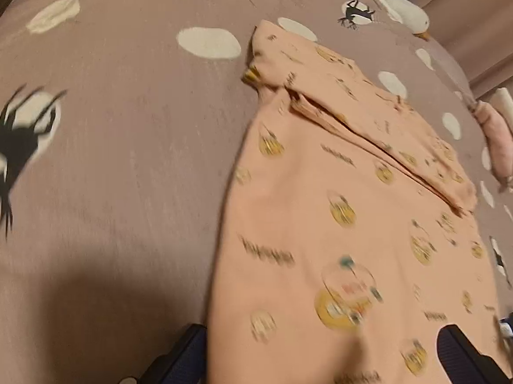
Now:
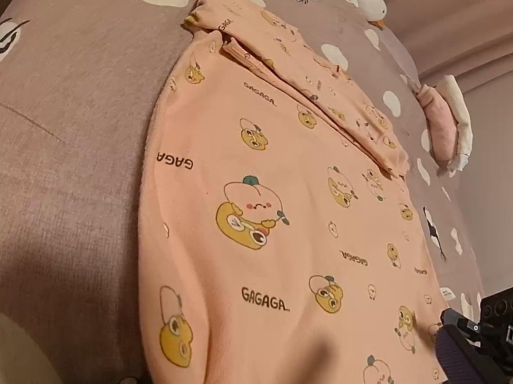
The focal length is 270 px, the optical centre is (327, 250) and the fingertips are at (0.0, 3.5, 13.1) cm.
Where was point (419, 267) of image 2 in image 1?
[488, 304]
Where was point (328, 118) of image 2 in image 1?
[402, 166]
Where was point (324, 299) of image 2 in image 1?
[413, 363]
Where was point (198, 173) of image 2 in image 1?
[299, 267]
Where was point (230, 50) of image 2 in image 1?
[300, 109]
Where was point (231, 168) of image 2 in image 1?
[327, 252]
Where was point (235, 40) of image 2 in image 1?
[303, 97]
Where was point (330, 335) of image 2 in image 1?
out of view
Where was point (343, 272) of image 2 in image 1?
[426, 333]
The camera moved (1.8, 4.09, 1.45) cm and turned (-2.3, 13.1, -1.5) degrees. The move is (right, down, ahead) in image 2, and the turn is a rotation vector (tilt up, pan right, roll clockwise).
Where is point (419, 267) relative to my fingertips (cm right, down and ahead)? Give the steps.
In image 1: (488, 304)
Lens distortion: too large to triangulate
Estimated depth: about 32.0 cm
Right of the camera: about 11.3 cm
Down from the camera: about 2.1 cm
Offset = (right, down, depth) - fingertips = (11.3, 2.1, 32.0) - (0.0, 3.5, 13.1) = (11.3, -1.4, 18.9) cm
Between the fingers? no
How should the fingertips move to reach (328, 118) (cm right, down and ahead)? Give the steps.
In image 1: (402, 166)
Lens distortion: too large to triangulate
Estimated depth: about 26.3 cm
Right of the camera: about 0.1 cm
Down from the camera: about -14.1 cm
Offset = (right, down, depth) - fingertips = (0.1, -14.1, 26.3) - (0.0, 3.5, 13.1) = (0.1, -17.6, 13.2) cm
Between the fingers? no
